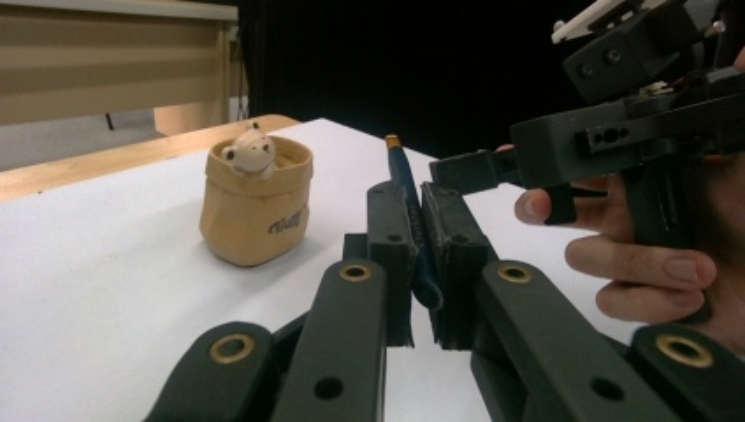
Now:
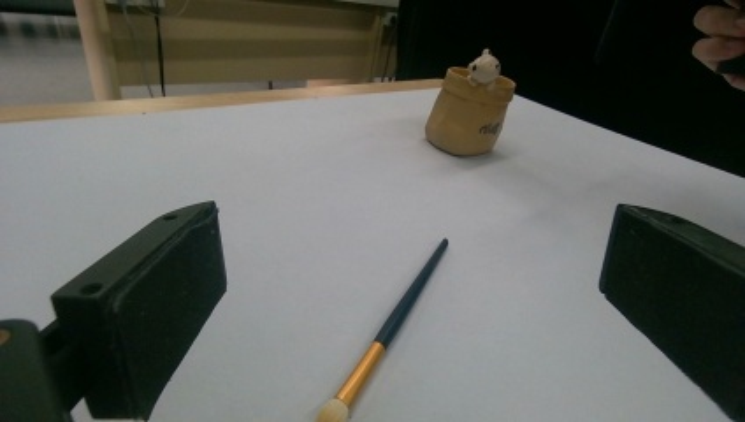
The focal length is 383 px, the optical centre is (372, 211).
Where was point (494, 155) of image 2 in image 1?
[305, 249]
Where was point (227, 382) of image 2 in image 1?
out of view
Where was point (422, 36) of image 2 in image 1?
[271, 52]
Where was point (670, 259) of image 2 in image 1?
on the gripper
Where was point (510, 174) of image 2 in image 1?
hidden
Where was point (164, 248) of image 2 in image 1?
on the gripper
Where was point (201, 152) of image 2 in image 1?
out of view
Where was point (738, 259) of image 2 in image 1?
on the gripper
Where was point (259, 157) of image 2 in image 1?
out of view
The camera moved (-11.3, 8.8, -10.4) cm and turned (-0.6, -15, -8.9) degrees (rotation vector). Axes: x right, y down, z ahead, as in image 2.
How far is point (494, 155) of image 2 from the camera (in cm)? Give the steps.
In image 1: (305, 249)
Lens distortion: small
With the camera's turn undone = (305, 249) rotated by (0.6, 15, 8.9) degrees = (401, 242)
Parallax in x = 401 − 494 = -93 px
Pixels from centre = 401 − 372 = 29 px
Depth = (focal length × move right − pixels from centre × move ahead) ÷ parallax = (383 × (-11.3) − 29 × (-10.4)) ÷ (-93) = (-4327.9 − (-301.6)) ÷ (-93) = -4026.3 ÷ (-93) = 43.3 cm
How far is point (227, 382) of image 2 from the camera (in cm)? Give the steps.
In image 1: out of view, so can't triangulate
Depth ≈ 16.0 cm
